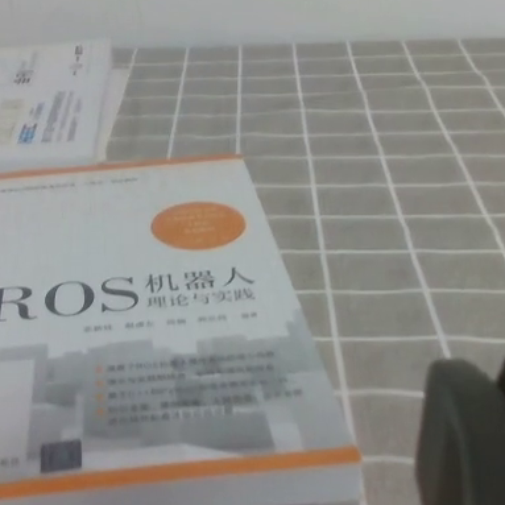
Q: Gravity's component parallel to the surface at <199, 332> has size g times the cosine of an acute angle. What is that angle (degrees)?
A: 90
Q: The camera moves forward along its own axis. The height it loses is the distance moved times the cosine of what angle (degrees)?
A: 57
